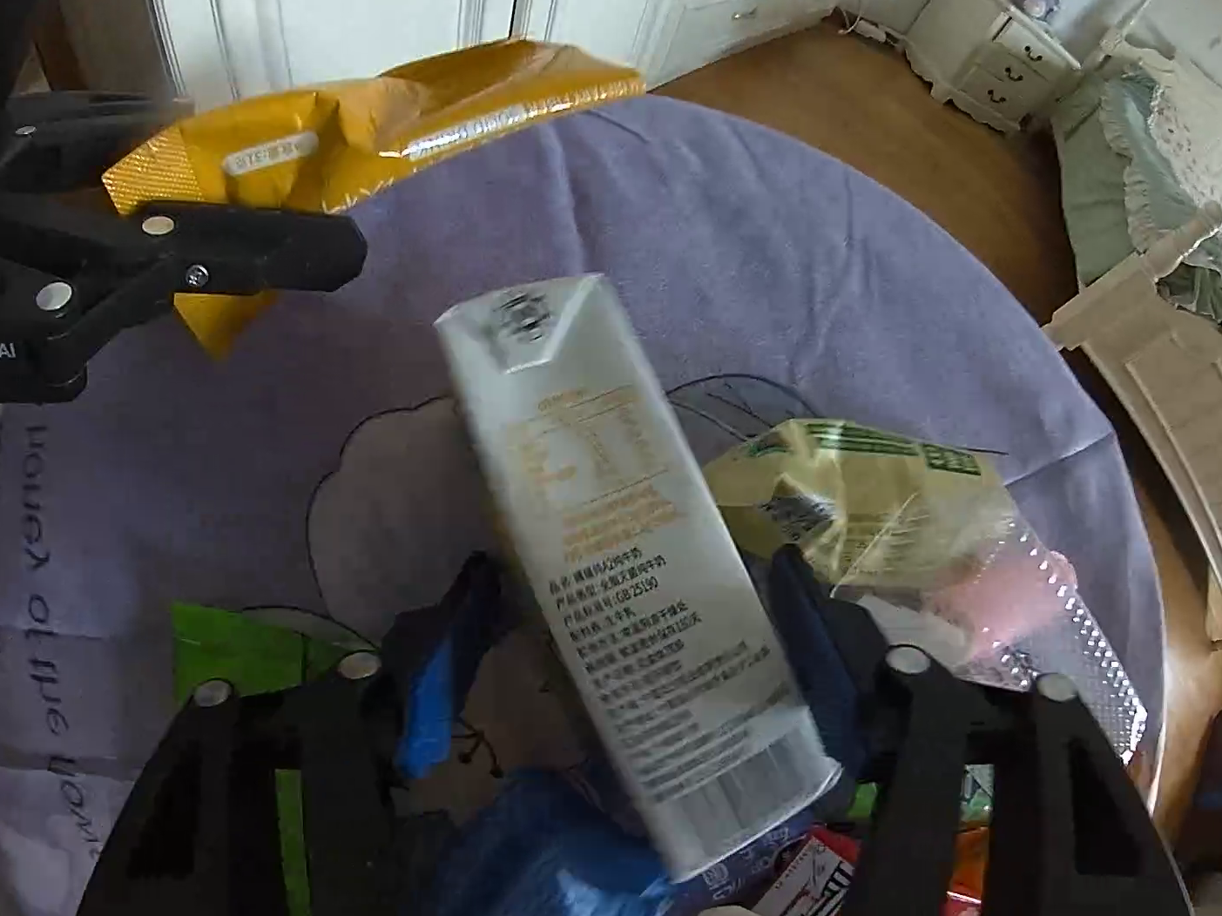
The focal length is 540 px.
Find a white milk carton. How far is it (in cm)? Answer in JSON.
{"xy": [620, 543], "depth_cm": 9.1}
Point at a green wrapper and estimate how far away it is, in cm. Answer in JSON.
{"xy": [230, 648], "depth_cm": 9.2}
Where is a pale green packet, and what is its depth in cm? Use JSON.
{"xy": [854, 491], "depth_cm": 12.8}
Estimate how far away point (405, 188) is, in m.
0.16
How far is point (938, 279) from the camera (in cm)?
20.2
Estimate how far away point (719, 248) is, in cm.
17.8
